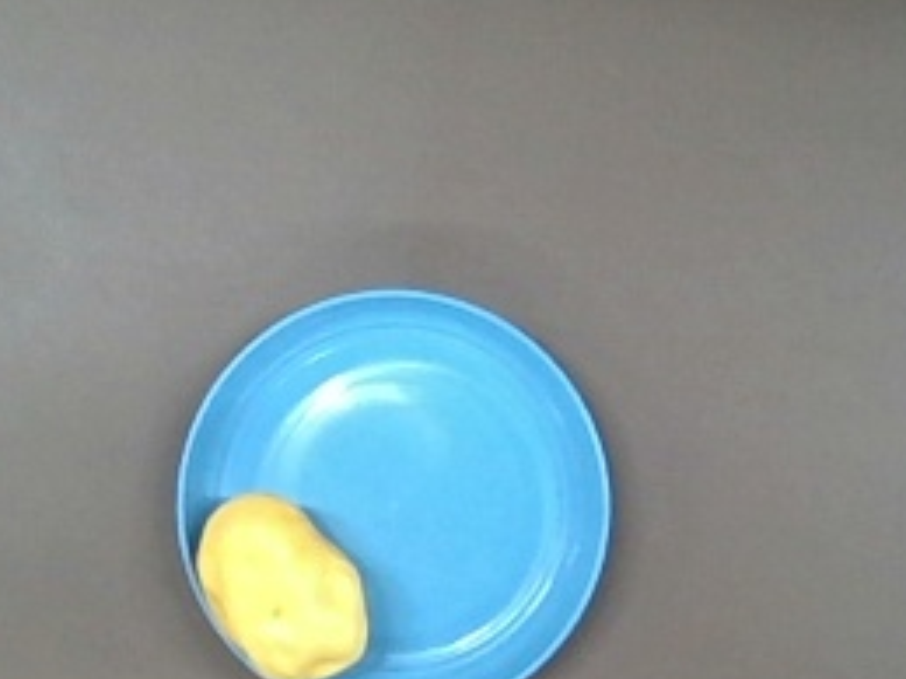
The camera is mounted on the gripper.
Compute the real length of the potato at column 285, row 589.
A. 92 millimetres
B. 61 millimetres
A
